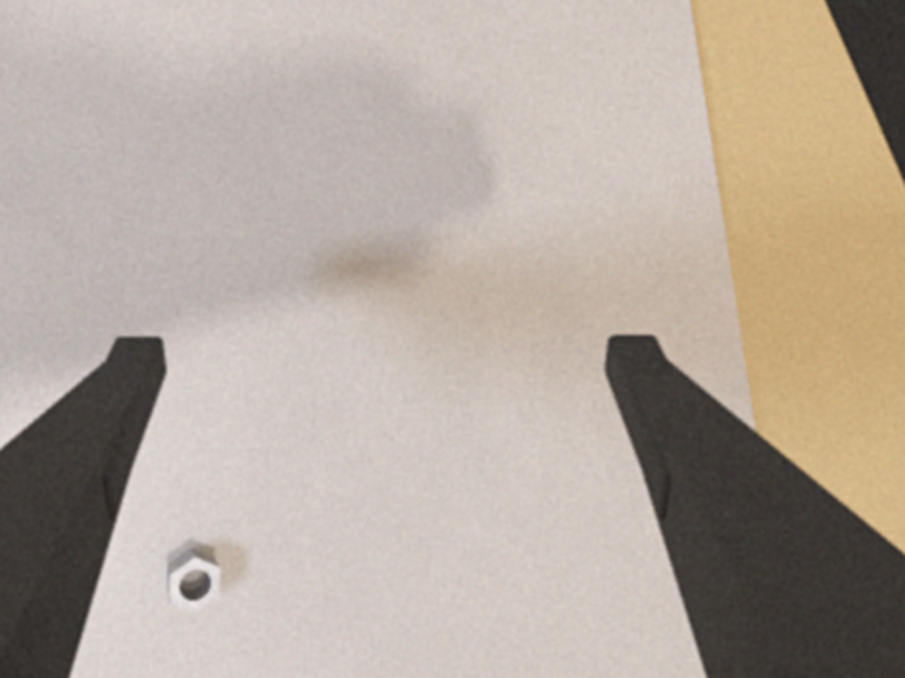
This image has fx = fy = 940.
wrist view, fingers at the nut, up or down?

down

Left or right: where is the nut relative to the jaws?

left

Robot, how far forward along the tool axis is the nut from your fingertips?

about 1 centimeter

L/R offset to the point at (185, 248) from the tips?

left by 4 centimeters

